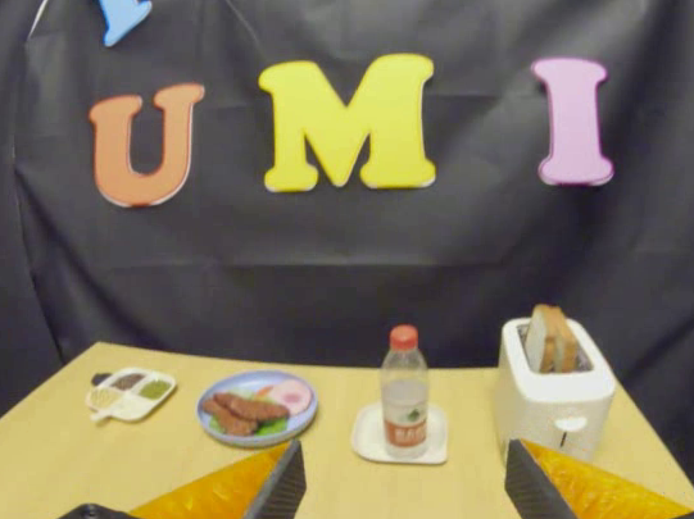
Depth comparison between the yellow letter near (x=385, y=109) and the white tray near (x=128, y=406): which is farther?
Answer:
The yellow letter.
